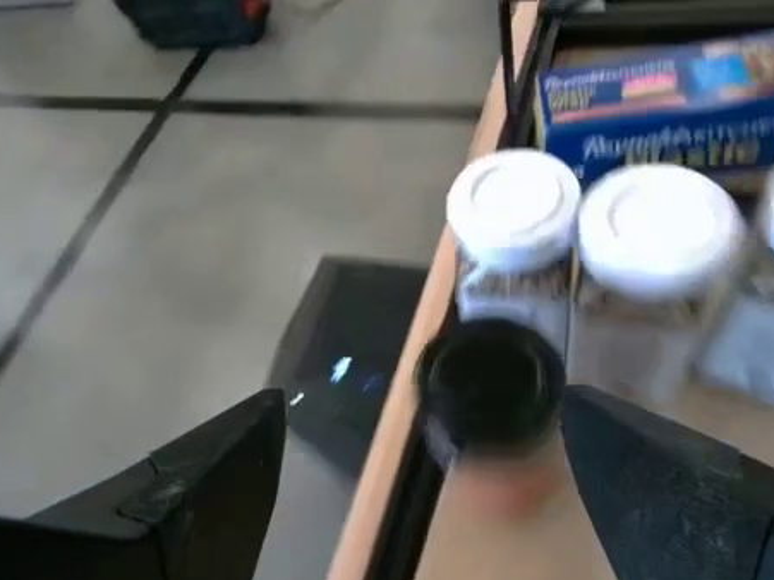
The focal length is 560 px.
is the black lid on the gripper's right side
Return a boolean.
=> True
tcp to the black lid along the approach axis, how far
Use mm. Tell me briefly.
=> The approach depth from the fingertips to the black lid is about 52 mm.
